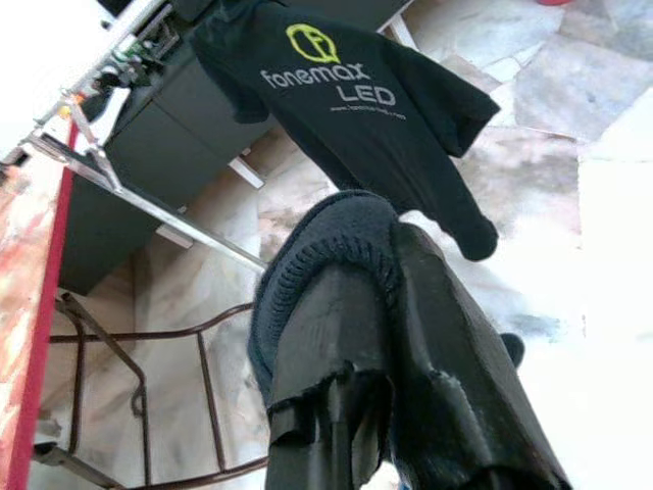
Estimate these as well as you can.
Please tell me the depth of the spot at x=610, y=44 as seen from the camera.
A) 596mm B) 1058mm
B
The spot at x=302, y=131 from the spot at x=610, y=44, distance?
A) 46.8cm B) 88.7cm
B
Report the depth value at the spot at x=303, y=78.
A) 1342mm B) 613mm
B
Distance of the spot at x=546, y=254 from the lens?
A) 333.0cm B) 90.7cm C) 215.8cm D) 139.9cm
B
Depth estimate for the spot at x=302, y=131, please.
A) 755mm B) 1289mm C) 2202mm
A
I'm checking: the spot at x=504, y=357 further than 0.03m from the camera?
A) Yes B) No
A
